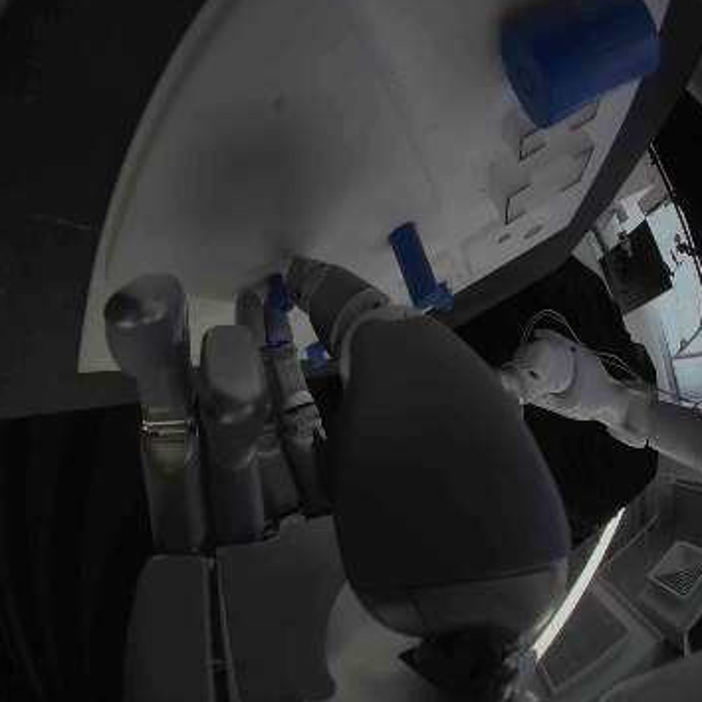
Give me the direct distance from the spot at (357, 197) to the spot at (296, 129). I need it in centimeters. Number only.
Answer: 4.2
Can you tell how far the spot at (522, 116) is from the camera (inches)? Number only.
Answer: 3.8
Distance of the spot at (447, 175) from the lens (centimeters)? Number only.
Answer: 12.9
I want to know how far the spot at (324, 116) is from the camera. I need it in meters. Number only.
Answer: 0.066
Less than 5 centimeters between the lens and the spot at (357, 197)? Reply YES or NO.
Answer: NO
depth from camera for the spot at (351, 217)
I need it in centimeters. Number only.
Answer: 11.4
